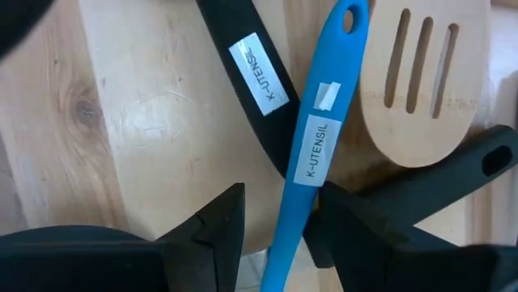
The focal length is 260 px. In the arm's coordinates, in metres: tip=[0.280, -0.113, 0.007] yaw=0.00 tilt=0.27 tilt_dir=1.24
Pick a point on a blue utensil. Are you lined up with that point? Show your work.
Blue utensil: pixel (315, 139)
Going straight down, the gripper lands at: (285, 194)
Error right in the image: about 0.008 m
Error up in the image: about 0.023 m
Image right, in the arm's axes = (cos(yaw), sin(yaw)) = (cos(0.00), sin(0.00)) = (1.000, 0.000)
Image up, in the arm's axes = (-sin(yaw), cos(yaw)) = (0.000, 1.000)
Move = error right * image right + error up * image up = 0.008 * (1.000, 0.000) + 0.023 * (0.000, 1.000) = (0.008, 0.023) m
Target = tip + move = (0.280, -0.113) + (0.008, 0.023) = (0.288, -0.090) m
Length of the move = sqrt(0.008^2 + 0.023^2) = 0.024 m
Lined up (within 0.02 m)? 0.024 >= 0.02, so no
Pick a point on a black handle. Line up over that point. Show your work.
Black handle: pixel (258, 77)
Going straight down, the gripper lands at: (285, 194)
Error right in the image: about -0.011 m
Error up in the image: about 0.046 m
Image right, in the arm's axes = (cos(yaw), sin(yaw)) = (cos(0.00), sin(0.00)) = (1.000, 0.000)
Image up, in the arm's axes = (-sin(yaw), cos(yaw)) = (0.000, 1.000)
Move = error right * image right + error up * image up = -0.011 * (1.000, 0.000) + 0.046 * (0.000, 1.000) = (-0.011, 0.046) m
Target = tip + move = (0.280, -0.113) + (-0.011, 0.046) = (0.269, -0.067) m
Length of the move = sqrt((-0.011)^2 + 0.046^2) = 0.047 m
Lined up to begin with (within 0.02 m)? 0.047 >= 0.02, so no
